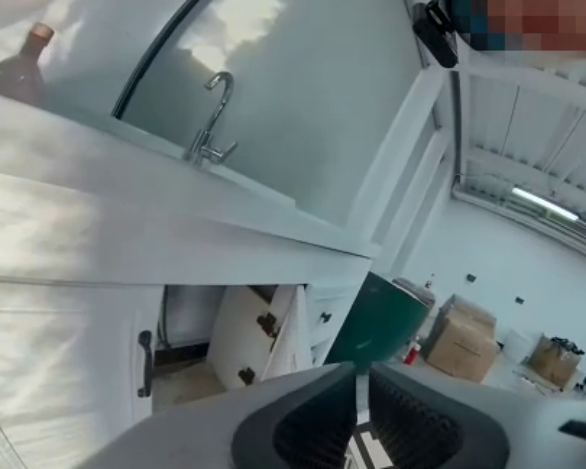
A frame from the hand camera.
Question: At what distance from the camera does the spot at pixel x=524, y=345 appear, in feet?
Answer: Roughly 6.8 feet from the viewpoint.

Question: Who's farther from the camera here, the spot at pixel x=556, y=272 or the spot at pixel x=387, y=77?
Answer: The spot at pixel x=556, y=272 is more distant.

Question: Which is closer to the camera if you compare the spot at pixel x=486, y=209 and the spot at pixel x=193, y=397?
Answer: Looks like the spot at pixel x=193, y=397.

